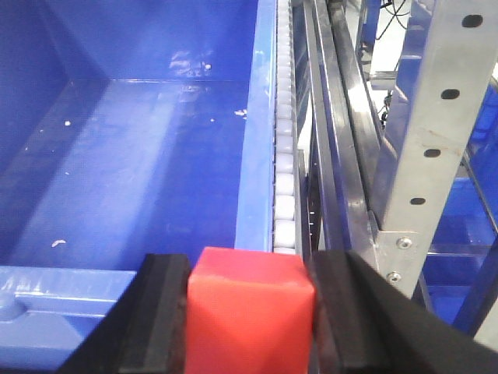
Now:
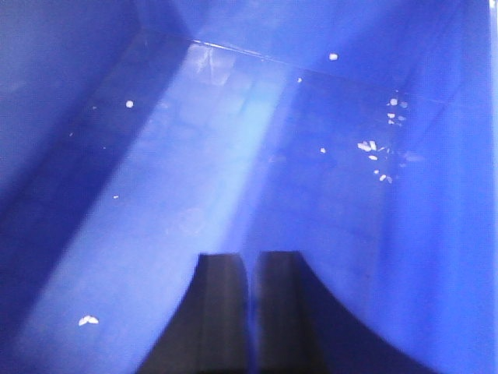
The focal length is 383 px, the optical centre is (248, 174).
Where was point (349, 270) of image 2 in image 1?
[238, 177]
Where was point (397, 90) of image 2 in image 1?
hidden
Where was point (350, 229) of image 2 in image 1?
[236, 157]
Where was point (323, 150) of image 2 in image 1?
[212, 120]
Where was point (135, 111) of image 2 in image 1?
[73, 126]
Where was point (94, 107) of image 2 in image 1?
[41, 130]
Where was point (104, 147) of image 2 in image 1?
[53, 150]
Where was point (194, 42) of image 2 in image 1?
[111, 80]
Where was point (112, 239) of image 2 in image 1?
[68, 197]
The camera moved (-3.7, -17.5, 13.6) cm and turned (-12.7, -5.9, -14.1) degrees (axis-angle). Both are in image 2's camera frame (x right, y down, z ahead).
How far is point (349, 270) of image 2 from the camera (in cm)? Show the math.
Match in image 1: (238, 177)
Lens distortion: small
Without the rotation = (238, 177) rotated by (12.7, 5.9, 14.1) degrees = (288, 94)
Shift in y = 94 - 270 = -176 px
Pixels from centre = 94 - 174 = -80 px
Depth = (focal length * move down - pixels from centre * move ahead) / shift = (383 * (-17.5) - (-80) * 13.6) / (-176) = (-6702.5 - (-1088)) / (-176) = -5614.5 / (-176) = 31.9 cm
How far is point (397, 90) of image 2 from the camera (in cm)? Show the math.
Match in image 1: hidden, so can't triangulate
Depth ~ 43.0 cm
